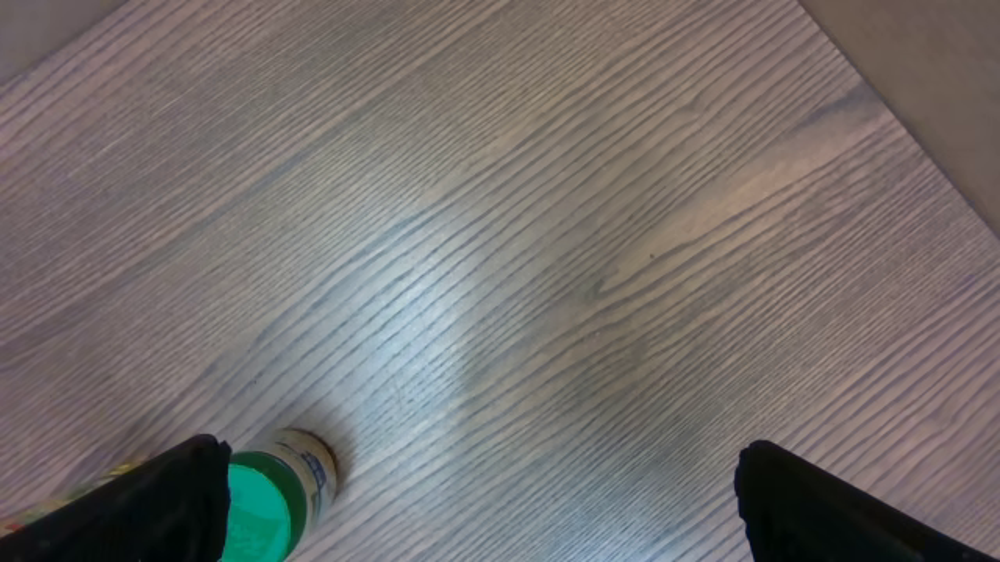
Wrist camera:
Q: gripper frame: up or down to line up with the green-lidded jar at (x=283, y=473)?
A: down
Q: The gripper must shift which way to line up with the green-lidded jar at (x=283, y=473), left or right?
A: left
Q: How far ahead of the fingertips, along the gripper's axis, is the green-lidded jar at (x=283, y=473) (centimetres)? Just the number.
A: 13.2
